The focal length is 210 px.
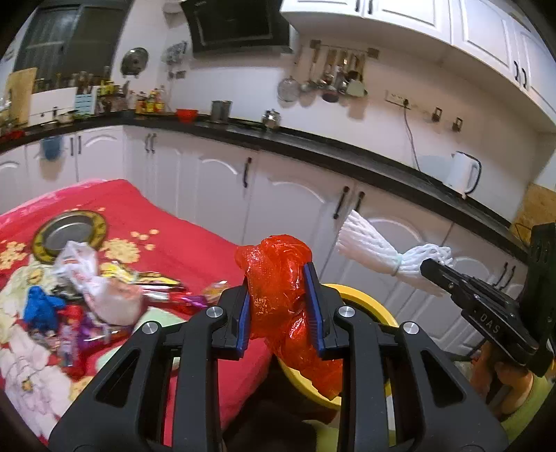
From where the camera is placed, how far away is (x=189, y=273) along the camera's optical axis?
321 millimetres

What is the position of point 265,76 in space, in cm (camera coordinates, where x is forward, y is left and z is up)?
(121.0, 8.4, 97.7)

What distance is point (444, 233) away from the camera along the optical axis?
58.8cm

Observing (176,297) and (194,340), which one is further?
(176,297)

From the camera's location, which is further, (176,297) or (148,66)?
(148,66)

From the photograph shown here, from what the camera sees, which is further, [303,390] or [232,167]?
[232,167]

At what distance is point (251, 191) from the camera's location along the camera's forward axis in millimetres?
885

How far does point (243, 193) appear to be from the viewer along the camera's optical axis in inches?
35.69

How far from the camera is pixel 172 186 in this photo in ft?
3.68

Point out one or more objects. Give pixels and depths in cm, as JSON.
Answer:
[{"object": "red plastic bag", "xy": [278, 278], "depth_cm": 10.0}]

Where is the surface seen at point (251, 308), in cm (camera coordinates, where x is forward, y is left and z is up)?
(9.3, 1.2, -4.1)

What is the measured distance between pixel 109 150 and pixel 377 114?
181.3 centimetres

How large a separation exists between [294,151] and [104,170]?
1.42 meters

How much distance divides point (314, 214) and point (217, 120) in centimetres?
88.2

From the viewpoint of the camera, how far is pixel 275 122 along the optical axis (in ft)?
3.89

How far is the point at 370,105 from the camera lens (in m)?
1.02

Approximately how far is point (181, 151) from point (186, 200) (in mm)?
269

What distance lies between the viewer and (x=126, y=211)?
0.41 m
